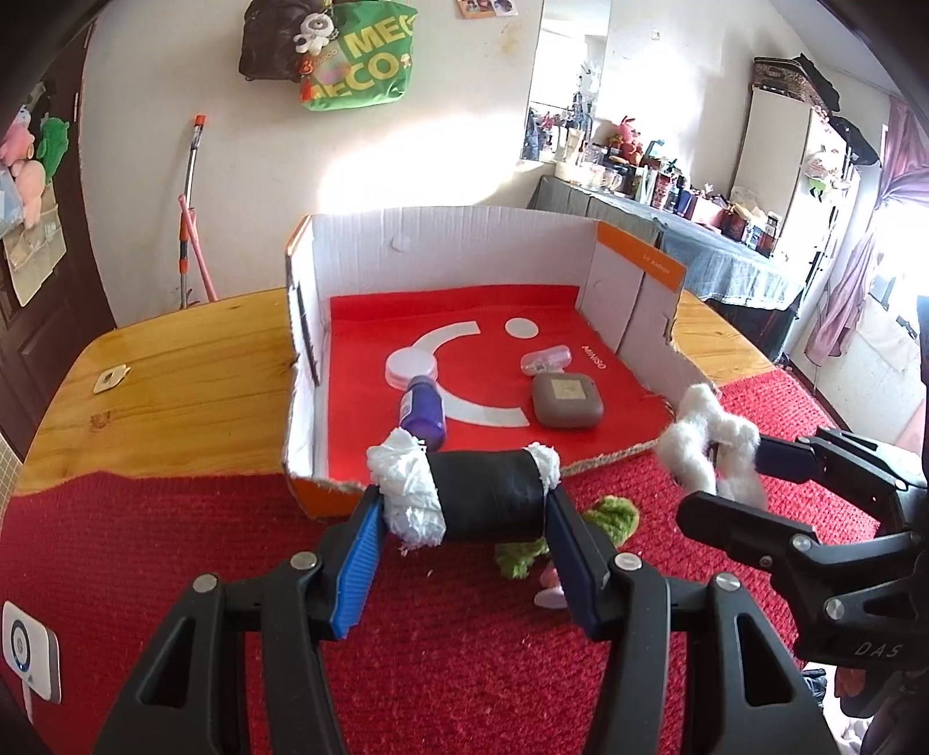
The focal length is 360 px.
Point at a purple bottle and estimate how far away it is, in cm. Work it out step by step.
Position in the image: (421, 405)
Opposite edges: (399, 413), (443, 413)
Apparent size = 443 - 399 = 44 px
Real size ~ 2.6 cm
Distance from the camera = focal length * real size / apparent size = 360 * 2.6 / 44 = 21.3 cm
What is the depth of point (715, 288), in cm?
87.1
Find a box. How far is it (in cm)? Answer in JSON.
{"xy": [627, 284], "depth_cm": 29.0}
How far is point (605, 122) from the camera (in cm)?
100.2
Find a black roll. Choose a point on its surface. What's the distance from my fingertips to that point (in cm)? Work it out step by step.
Where the fingertips would meet: pixel (464, 495), depth ~ 13.1 cm
Black roll: pixel (492, 499), depth ~ 10.7 cm
Ahead = object depth - fingertip depth = 10.7 - 13.1 = -2.4 cm
Right of the fingertips ~ 0.8 cm
Down from the fingertips ~ -0.5 cm
Total distance = sqrt(ahead**2 + right**2 + down**2) = sqrt((-2.4)**2 + 0.8**2 + (-0.5)**2) = 2.6 cm
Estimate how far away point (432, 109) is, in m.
0.88
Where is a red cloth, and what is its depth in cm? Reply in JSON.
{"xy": [453, 661], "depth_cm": 13.1}
